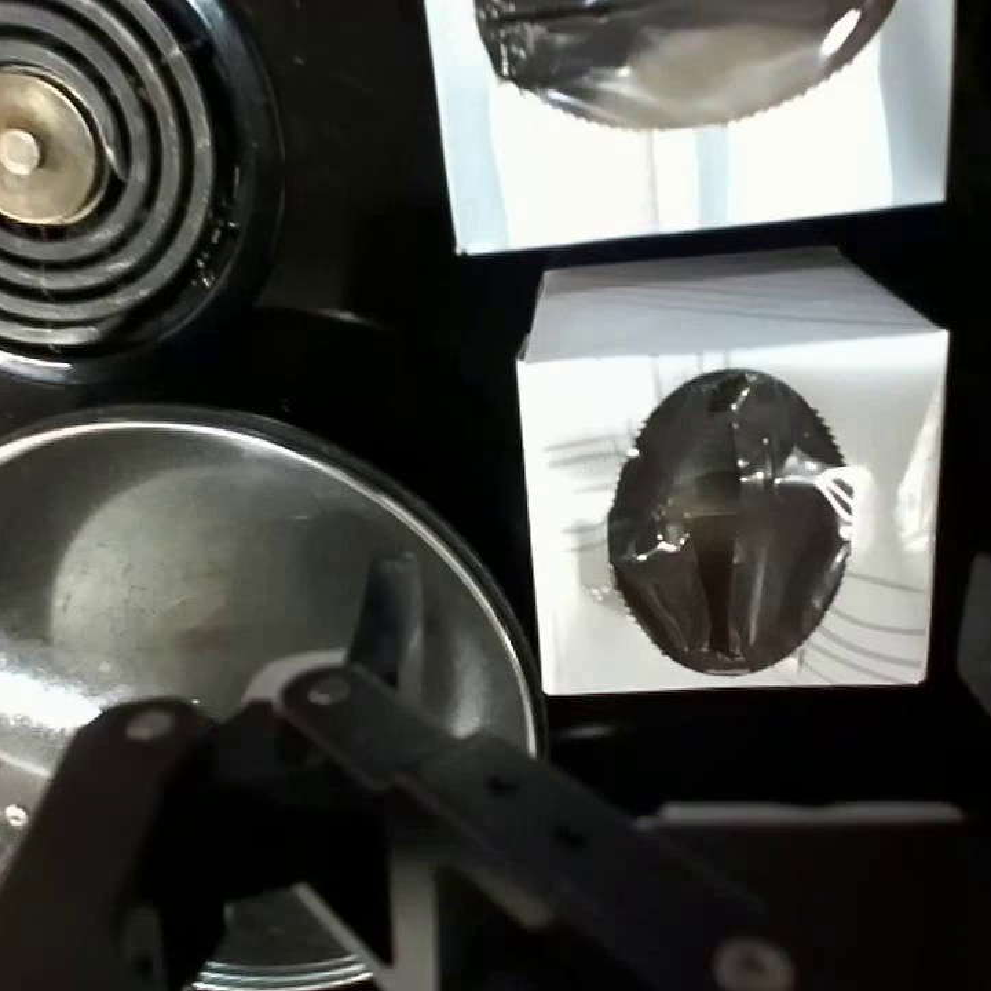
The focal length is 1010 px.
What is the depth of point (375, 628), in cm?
13.3
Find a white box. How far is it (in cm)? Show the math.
Position in the image: (783, 314)
Endpoints: (526, 477), (937, 465)
Apparent size = √((937 − 526)² + (477 − 465)²) = 411 px
Actual size ≈ 11.0 cm
Depth = focal length × actual size ÷ apparent size = 1010 × 11.0 ÷ 411 = 27.0 cm
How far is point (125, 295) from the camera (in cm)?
39.4
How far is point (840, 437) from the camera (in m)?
0.270
